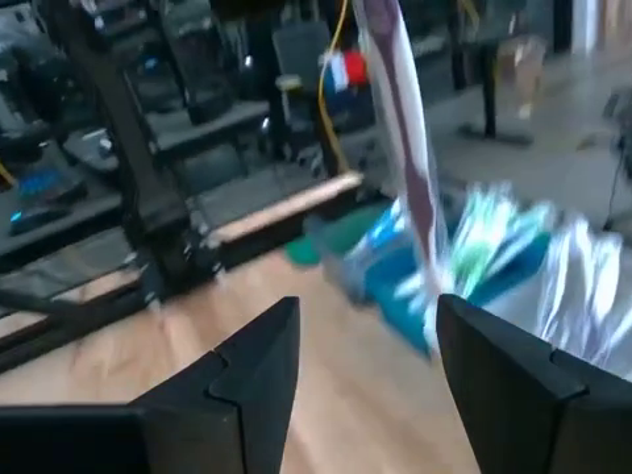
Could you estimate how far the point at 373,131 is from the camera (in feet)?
13.331

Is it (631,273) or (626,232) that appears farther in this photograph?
(626,232)

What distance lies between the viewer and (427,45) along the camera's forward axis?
104.75 inches

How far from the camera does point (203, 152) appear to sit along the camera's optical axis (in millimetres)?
1105

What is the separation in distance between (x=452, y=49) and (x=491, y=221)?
2609mm

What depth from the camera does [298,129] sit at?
3624 millimetres

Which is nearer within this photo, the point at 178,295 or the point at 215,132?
the point at 178,295

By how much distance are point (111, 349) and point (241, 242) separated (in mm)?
262

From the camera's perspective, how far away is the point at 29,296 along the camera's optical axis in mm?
601

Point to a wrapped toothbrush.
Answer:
(404,173)

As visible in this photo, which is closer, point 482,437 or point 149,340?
point 482,437

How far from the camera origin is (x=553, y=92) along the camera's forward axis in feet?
12.827

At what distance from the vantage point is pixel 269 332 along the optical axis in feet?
0.270

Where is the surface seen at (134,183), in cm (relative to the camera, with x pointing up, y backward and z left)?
(7.3, -59.1, 24.6)

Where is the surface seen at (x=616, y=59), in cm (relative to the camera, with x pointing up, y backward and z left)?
(184.7, -427.1, -313.5)

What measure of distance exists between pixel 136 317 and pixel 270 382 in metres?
0.640

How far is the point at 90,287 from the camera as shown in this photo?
781 millimetres

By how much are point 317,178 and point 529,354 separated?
3.353 m
